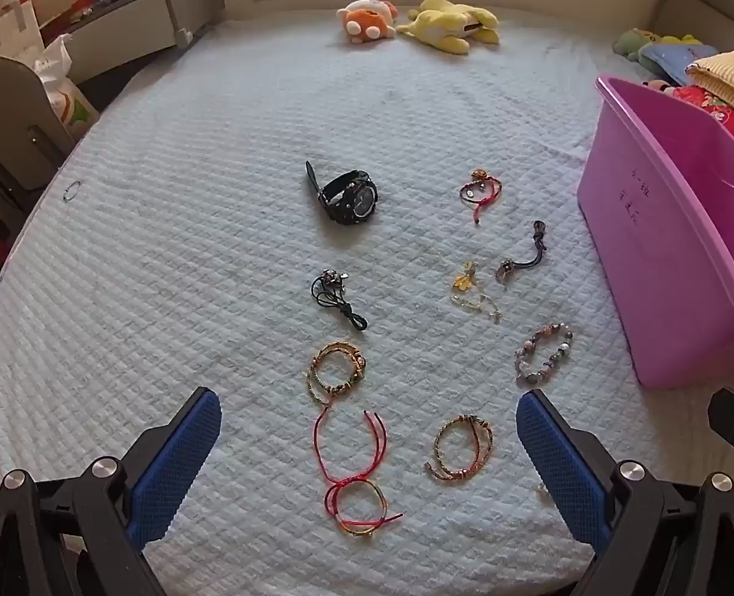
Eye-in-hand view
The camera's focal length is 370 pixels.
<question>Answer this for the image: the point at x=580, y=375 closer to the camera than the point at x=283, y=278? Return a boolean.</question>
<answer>True</answer>
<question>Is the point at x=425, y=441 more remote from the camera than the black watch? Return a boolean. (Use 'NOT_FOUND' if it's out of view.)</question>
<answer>False</answer>
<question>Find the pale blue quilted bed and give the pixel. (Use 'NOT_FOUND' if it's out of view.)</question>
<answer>x=188, y=257</answer>
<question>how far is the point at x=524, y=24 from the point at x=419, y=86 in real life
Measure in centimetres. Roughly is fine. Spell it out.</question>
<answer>Seventy-one centimetres.</answer>
